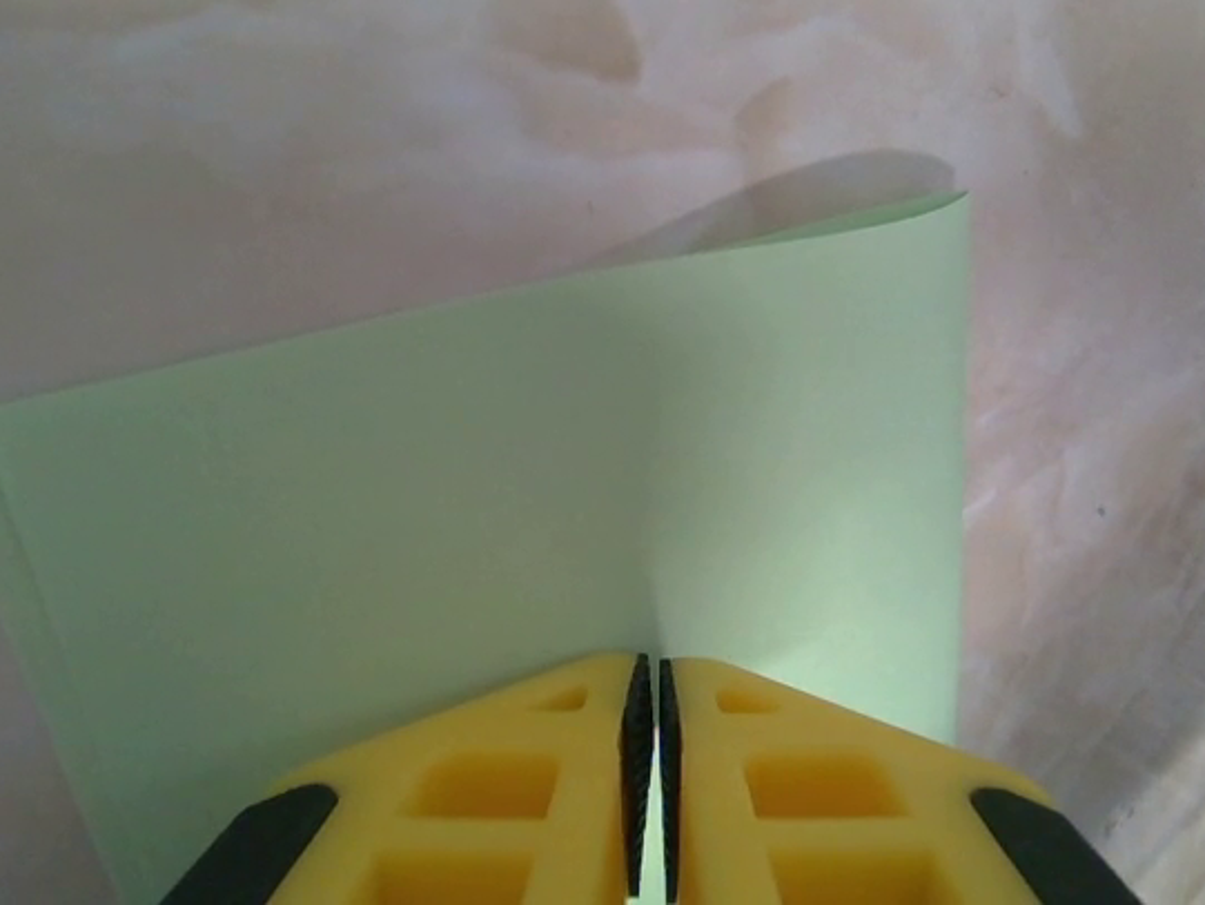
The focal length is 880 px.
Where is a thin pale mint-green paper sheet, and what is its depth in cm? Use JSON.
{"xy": [255, 558], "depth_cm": 6.8}
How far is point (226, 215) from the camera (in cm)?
6.2
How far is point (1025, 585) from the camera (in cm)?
13.4
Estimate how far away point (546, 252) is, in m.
0.08
